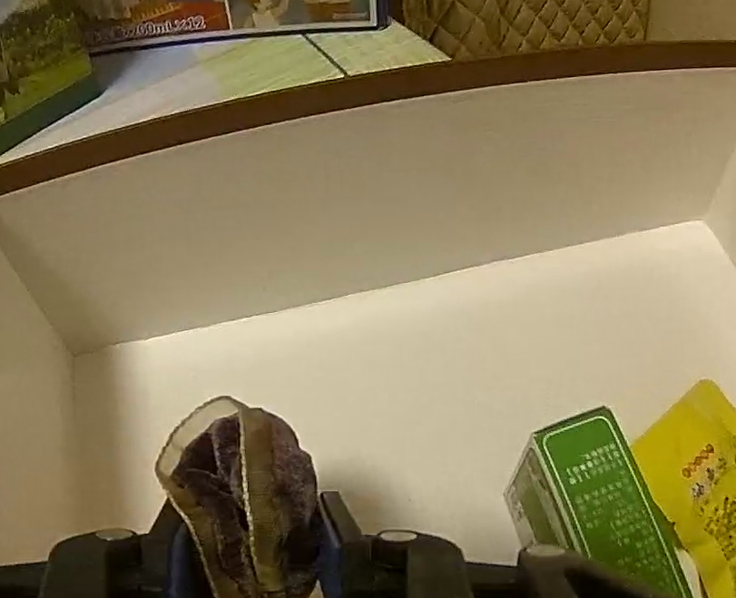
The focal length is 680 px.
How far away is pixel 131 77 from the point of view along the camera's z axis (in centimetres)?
42.2

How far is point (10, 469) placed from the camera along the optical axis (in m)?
0.189

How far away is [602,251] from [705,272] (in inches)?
2.33

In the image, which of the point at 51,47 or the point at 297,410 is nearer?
the point at 297,410

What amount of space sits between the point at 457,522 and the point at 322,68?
297mm

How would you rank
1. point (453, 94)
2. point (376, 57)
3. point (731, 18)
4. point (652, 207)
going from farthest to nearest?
point (731, 18) > point (376, 57) > point (652, 207) > point (453, 94)

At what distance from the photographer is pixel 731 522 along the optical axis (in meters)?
0.227

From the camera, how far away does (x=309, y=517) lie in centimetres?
13.1

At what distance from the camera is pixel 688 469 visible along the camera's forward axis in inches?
9.27

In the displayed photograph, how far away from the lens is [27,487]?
7.79 inches

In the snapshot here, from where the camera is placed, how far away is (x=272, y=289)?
0.293 meters

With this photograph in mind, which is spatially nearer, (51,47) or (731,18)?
(51,47)

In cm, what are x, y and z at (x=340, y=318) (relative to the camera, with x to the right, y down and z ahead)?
(-1.2, 0.8, 30.4)

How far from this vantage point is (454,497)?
256mm

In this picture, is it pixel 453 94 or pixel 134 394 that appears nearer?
pixel 453 94

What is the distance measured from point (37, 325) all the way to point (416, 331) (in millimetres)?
162

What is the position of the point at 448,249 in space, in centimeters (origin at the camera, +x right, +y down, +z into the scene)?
(3.6, -2.2, 30.3)

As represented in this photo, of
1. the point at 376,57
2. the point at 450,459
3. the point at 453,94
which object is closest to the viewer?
the point at 453,94

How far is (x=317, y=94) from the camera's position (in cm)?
22.5

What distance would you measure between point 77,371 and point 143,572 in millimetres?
209

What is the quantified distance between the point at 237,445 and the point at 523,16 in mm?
638

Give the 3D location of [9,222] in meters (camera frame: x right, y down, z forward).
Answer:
(-0.127, -0.029, 0.219)

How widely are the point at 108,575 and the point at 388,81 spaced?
0.188 metres
